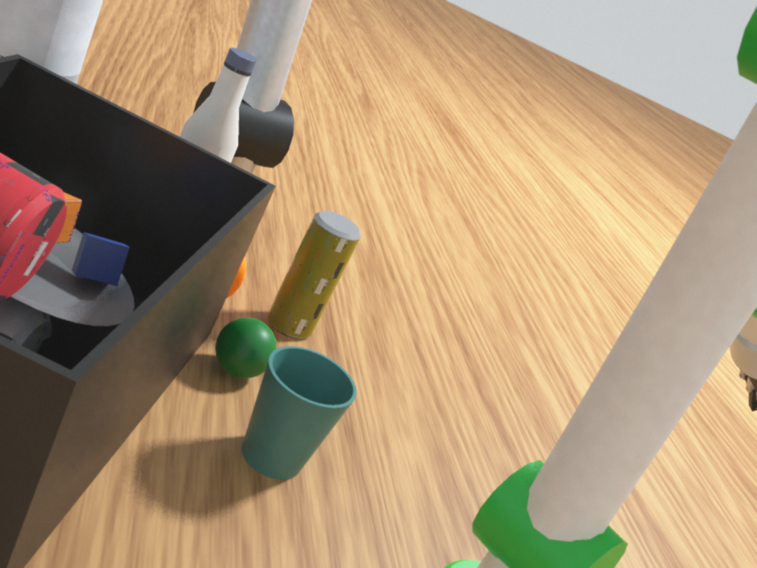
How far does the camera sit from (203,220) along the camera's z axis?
30.99 inches

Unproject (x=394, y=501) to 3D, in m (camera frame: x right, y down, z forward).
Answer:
(0.014, 0.191, 0.741)

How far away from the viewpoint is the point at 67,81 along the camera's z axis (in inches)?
29.89

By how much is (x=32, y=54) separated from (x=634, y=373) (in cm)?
61.0

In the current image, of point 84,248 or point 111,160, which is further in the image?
point 111,160

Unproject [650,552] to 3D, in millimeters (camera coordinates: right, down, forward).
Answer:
(275, 272, 857)

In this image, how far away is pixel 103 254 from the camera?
0.667m

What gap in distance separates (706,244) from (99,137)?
54.9 centimetres

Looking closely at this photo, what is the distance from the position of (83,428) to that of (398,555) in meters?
0.302

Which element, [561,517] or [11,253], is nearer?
[11,253]

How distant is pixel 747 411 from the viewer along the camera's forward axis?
4.400 feet

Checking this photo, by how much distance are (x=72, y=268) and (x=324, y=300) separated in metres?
0.279

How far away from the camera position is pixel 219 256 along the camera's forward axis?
0.660 metres

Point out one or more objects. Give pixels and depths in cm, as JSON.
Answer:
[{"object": "ball", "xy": [245, 347], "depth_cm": 76.2}, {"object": "cup", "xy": [293, 416], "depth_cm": 65.7}]

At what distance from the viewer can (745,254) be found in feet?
1.447

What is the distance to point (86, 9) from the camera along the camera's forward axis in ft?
2.576

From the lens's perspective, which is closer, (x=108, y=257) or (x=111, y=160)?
(x=108, y=257)

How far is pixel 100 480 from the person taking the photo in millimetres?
609
